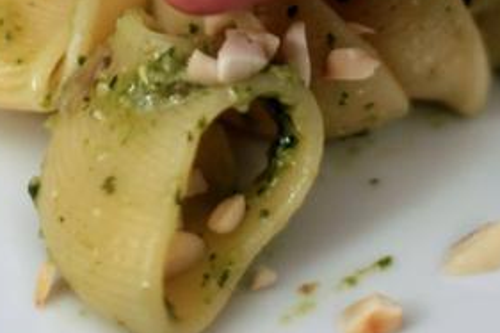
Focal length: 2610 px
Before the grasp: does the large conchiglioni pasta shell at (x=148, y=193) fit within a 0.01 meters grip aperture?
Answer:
Nope.
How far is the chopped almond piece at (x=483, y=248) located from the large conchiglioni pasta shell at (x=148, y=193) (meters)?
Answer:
0.042 meters.
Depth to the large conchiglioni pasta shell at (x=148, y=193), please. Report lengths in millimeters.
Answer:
314 millimeters.
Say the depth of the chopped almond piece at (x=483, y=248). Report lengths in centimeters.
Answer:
32.0 centimeters.
